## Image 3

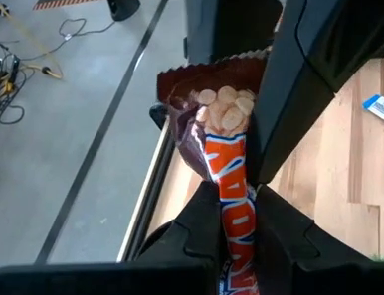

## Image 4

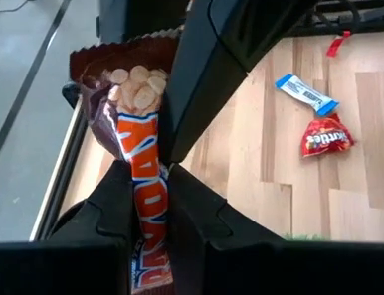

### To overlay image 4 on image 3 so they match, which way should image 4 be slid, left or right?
right

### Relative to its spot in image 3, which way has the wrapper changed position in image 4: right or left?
left

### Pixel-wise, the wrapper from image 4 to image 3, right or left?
right

